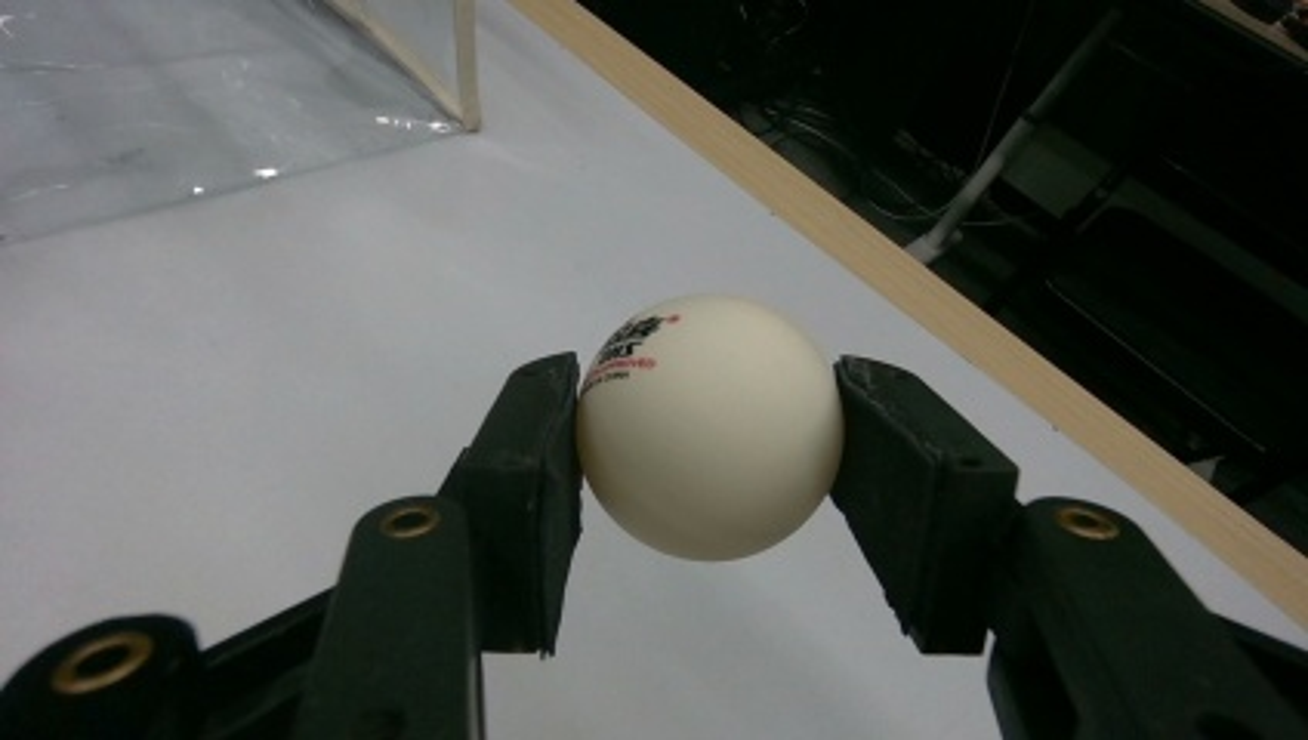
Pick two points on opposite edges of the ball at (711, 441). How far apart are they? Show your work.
Real span ≈ 3.6 cm
Opposite edges: (711, 297), (711, 559)
Span in pixels = 559 - 297 = 262 px
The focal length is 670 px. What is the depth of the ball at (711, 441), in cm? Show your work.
Distance from the camera = focal length · real span / span in pixels = 670 · 3.6 / 262 = 9.2 cm
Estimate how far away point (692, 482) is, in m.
0.09
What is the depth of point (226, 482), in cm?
22.0
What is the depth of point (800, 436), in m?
0.09
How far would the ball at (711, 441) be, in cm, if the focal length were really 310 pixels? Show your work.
Distance from the camera = focal length · real span / span in pixels = 310 · 3.6 / 262 = 4.3 cm
